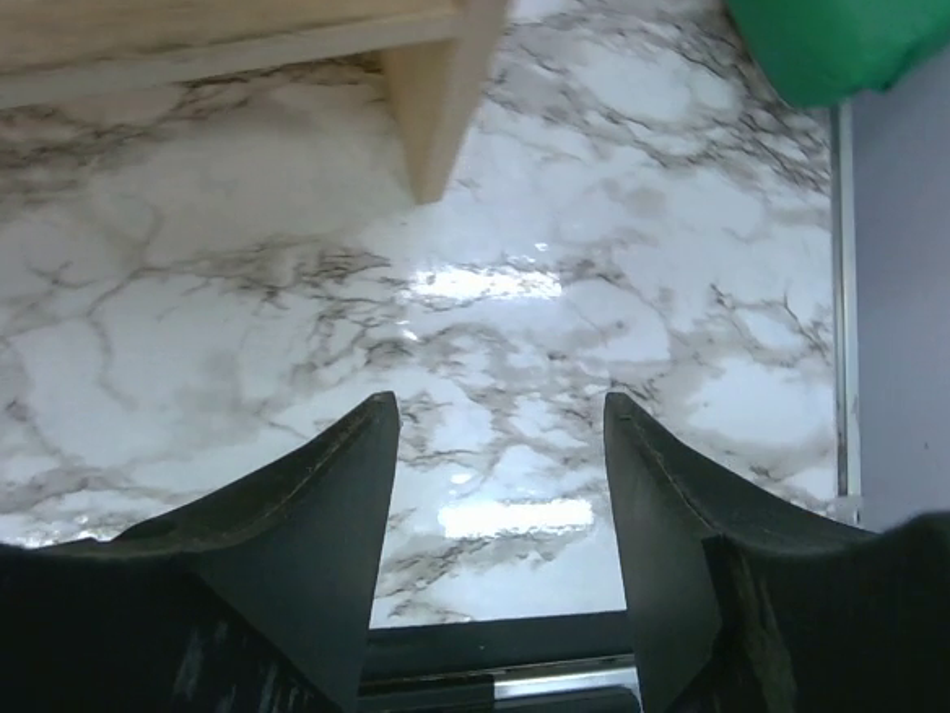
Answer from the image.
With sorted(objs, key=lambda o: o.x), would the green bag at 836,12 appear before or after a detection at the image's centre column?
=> after
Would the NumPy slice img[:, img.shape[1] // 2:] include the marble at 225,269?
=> no
